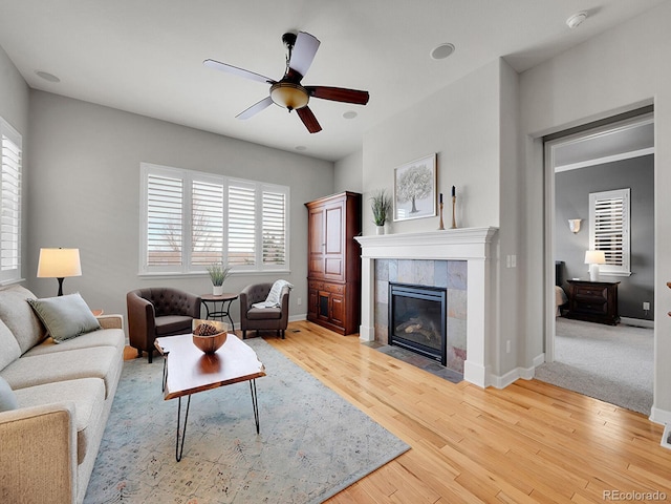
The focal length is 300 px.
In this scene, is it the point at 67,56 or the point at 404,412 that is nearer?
the point at 404,412

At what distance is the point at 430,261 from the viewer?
351 centimetres

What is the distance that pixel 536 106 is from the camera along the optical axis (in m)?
2.99

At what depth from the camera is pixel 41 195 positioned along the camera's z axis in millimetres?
3576

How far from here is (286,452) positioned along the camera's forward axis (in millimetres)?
1893

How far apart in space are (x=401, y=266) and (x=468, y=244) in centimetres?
105

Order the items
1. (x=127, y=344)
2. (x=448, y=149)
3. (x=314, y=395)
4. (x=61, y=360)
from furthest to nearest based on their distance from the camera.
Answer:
(x=127, y=344)
(x=448, y=149)
(x=314, y=395)
(x=61, y=360)

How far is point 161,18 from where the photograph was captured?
8.03 ft

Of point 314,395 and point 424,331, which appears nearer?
point 314,395

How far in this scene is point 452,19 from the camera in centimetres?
241

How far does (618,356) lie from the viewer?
3.56m

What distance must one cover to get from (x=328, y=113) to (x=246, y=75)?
191cm

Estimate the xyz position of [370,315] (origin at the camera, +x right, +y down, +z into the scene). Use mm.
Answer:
(511, 923, 4301)

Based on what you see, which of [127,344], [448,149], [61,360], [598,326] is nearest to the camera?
[61,360]

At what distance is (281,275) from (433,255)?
9.78 ft

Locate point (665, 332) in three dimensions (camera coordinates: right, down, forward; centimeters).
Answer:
(246, 60, 220)

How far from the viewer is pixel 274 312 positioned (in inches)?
171

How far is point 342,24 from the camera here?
8.16ft

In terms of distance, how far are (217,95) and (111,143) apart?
1.68 metres

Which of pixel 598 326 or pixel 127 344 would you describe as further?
pixel 598 326

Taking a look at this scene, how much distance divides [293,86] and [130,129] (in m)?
3.08

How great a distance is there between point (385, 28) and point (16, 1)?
2.91m

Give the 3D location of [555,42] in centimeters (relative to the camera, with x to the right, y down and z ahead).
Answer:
(198, -189, 267)
